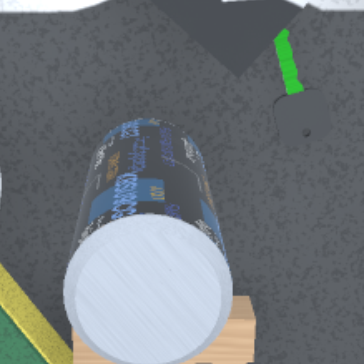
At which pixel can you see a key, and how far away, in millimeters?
(298,104), 364 millimeters

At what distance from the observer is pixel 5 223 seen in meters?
0.38

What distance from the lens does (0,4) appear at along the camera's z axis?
0.35 meters

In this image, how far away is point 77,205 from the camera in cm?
37.7

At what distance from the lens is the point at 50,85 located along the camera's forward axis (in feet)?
1.18

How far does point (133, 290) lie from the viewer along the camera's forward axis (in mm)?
245

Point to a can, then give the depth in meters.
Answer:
(146, 252), 0.241 meters

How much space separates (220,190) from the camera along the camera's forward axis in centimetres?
37.8

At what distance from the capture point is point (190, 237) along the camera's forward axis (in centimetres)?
24.2
